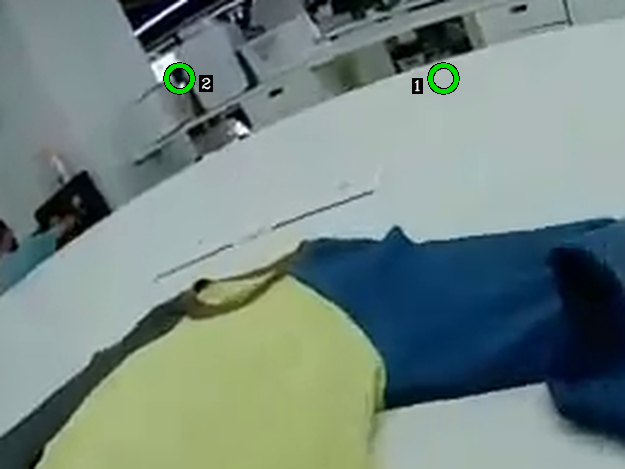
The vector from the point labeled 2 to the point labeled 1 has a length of 82.9 inches.
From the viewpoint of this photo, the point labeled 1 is 32.8 inches away.
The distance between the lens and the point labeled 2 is 103.0 inches.
